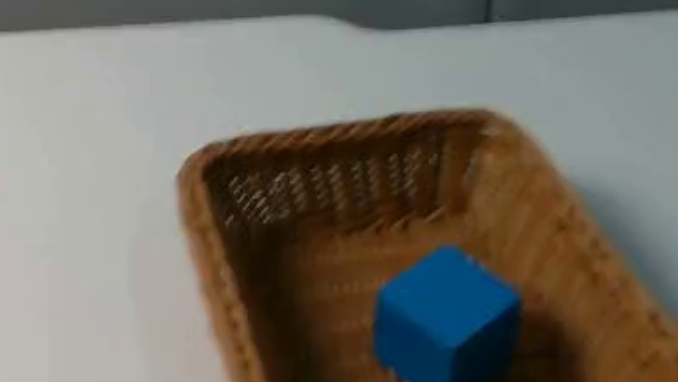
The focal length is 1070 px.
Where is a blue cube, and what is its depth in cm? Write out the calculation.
Location: (447, 323)
Edges: (402, 381), (491, 271)
Size in the image = √((491 − 402)² + (381 − 271)²) = 141 px
Physical size ≈ 6.8 cm
Distance from the camera = focal length × physical size ÷ size in the image = 1070 × 6.8 ÷ 141 = 51.6 cm
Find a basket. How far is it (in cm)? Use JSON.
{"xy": [340, 133], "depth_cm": 59.1}
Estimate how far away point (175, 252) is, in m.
0.60
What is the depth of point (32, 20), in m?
0.82
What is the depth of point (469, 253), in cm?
60.5
